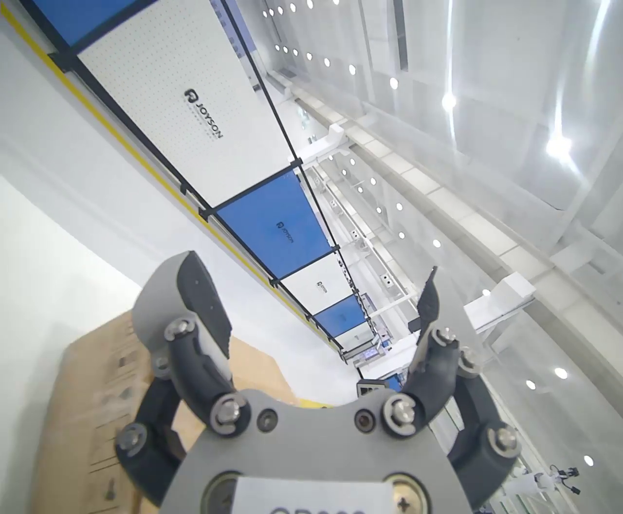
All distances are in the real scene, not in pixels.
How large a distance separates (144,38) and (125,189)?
3.318 ft

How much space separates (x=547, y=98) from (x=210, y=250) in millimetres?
6847

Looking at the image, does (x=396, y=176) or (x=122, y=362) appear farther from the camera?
(x=396, y=176)

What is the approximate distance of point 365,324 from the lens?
5.299 metres

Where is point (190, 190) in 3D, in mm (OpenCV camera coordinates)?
(-1211, -640, 2176)

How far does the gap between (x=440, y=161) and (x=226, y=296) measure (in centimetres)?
801.7

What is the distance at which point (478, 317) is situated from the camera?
6.264m

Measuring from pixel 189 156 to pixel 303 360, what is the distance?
268.5 centimetres

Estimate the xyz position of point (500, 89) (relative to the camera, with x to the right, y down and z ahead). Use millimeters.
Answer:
(4159, -3828, 4913)

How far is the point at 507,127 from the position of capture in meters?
5.285

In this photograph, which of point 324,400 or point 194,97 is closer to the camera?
point 194,97

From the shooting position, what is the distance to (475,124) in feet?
19.390

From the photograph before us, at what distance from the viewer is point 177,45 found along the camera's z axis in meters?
1.487

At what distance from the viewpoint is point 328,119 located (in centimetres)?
907.9

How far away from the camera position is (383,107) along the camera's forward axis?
8.147 meters

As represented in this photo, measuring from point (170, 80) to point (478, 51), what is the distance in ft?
21.766

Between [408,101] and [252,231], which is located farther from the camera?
[408,101]

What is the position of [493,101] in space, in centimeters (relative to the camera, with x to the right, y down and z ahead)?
(418.5, -369.9, 520.3)

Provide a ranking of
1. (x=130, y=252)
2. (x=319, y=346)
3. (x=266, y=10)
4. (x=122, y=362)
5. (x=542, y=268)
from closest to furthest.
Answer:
(x=122, y=362)
(x=130, y=252)
(x=319, y=346)
(x=542, y=268)
(x=266, y=10)

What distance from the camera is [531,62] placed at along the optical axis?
409.3 centimetres

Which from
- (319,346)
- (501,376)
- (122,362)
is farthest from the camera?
(501,376)

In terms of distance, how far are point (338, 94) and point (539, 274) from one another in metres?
9.453

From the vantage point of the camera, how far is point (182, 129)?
1837mm
